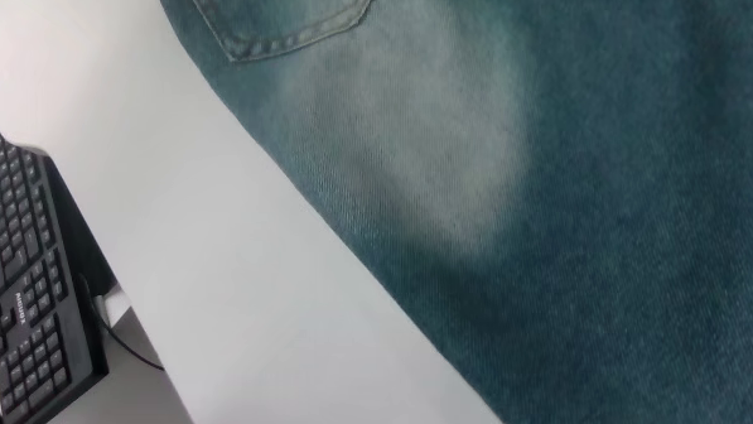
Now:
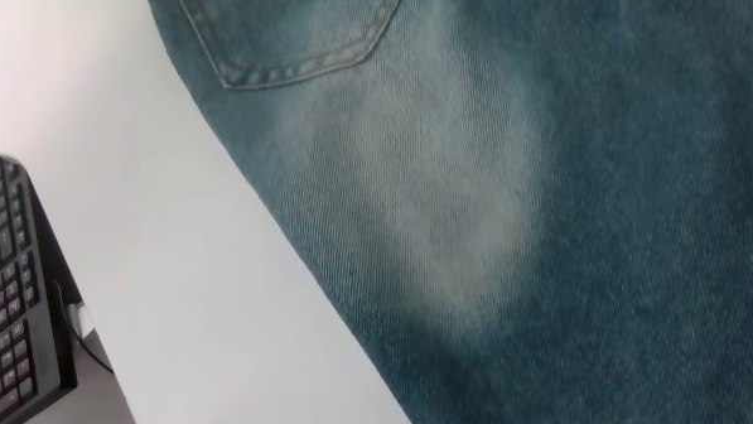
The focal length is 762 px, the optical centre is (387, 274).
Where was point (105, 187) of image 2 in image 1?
[123, 169]
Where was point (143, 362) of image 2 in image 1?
[168, 324]
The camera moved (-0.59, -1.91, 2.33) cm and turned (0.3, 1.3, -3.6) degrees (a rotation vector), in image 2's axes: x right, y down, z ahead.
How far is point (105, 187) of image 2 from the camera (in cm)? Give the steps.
Match in image 1: (123, 169)
Lens distortion: small
Corrected for the turn = (123, 169) rotated by (-0.3, -1.3, 3.6) degrees = (111, 155)
Disparity in y = 155 - 187 = -32 px
Pixels from centre = 155 - 274 = -119 px
Depth = (focal length * move down - pixels from centre * move ahead) / disparity = (762 * (-1.91) - (-119) * 2.33) / (-32) = (-1455.42 - (-277.27)) / (-32) = -1178.15 / (-32) = 36.8 cm
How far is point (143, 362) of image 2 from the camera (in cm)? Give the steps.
Match in image 1: (168, 324)
Lens distortion: small
Corrected for the turn = (168, 324) rotated by (-0.3, -1.3, 3.6) degrees = (146, 314)
Disparity in y = 314 - 362 = -48 px
Pixels from centre = 314 - 274 = 40 px
Depth = (focal length * move down - pixels from centre * move ahead) / disparity = (762 * (-1.91) - 40 * 2.33) / (-48) = (-1455.42 - 93.2) / (-48) = -1548.62 / (-48) = 32.3 cm
